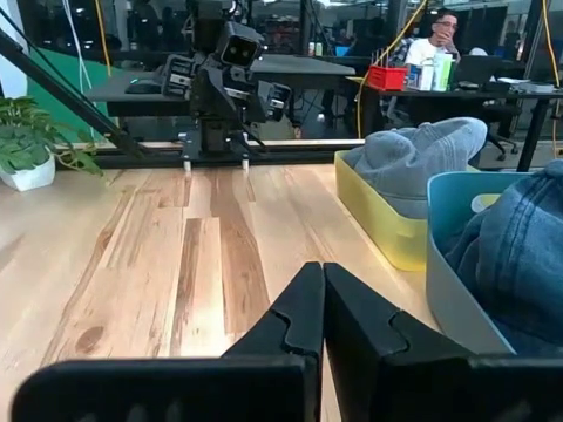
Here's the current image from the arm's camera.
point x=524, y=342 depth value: 0.237 metres
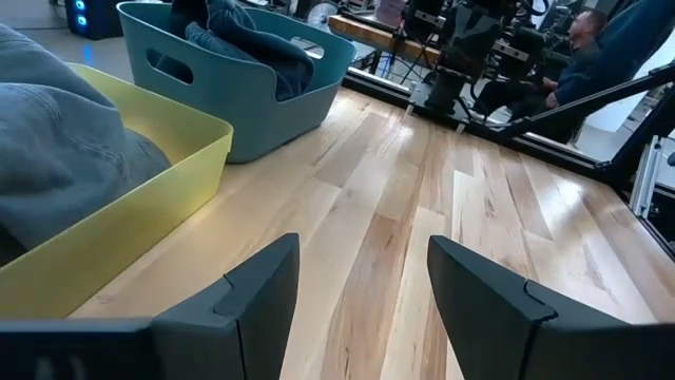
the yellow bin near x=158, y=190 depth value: 0.238 metres
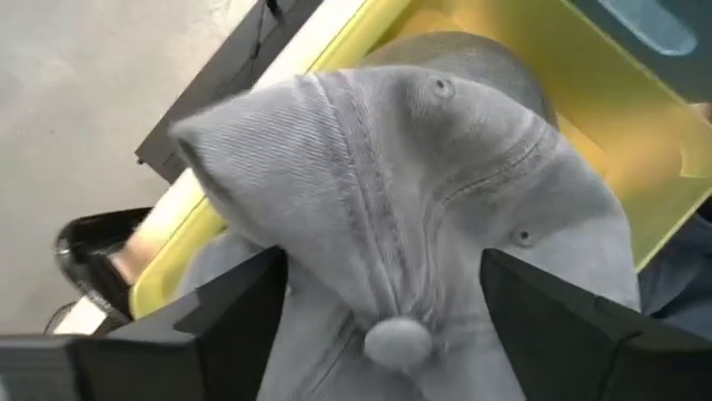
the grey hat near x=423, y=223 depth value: 0.111 metres
